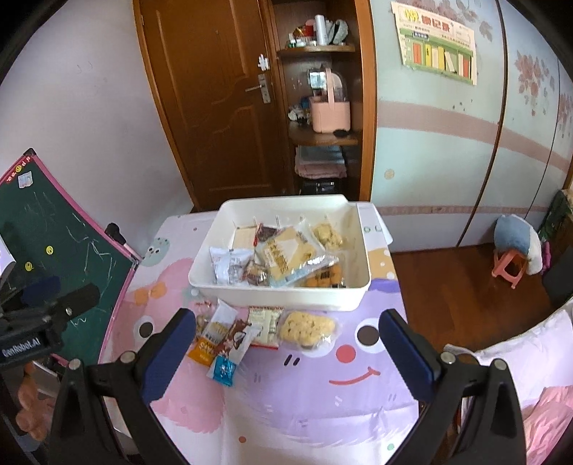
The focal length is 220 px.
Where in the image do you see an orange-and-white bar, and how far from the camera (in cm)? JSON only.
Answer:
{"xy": [211, 340], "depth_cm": 33.1}

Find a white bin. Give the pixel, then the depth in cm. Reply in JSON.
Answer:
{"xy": [286, 295], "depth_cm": 34.4}

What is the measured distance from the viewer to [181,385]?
0.295 m

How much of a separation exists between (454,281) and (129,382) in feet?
4.957

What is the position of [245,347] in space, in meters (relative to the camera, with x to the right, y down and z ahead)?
(-0.067, 0.186, 0.318)

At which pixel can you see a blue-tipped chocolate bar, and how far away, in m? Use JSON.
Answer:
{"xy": [229, 353], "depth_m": 0.309}

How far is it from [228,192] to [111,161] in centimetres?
97.6

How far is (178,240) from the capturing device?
23.24 inches

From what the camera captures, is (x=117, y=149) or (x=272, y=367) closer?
(x=272, y=367)

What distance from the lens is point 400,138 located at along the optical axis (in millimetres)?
787

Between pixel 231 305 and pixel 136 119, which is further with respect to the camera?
pixel 136 119

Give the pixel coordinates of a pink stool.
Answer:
(510, 265)

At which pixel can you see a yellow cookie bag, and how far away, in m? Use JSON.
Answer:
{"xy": [304, 328], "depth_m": 0.332}

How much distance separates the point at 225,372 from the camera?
0.298 metres

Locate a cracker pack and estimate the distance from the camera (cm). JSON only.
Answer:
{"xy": [265, 326], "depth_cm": 35.9}

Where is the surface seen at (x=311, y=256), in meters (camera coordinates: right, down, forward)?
(0.046, 0.043, 0.400)

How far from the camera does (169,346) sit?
76 millimetres

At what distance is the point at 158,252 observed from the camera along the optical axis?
56.7cm

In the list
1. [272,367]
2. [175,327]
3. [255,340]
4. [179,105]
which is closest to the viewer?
[175,327]

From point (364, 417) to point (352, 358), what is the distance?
10.9cm

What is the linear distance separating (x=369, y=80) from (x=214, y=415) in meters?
1.026

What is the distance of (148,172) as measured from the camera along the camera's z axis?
1231mm

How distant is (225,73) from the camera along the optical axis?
108.0 cm
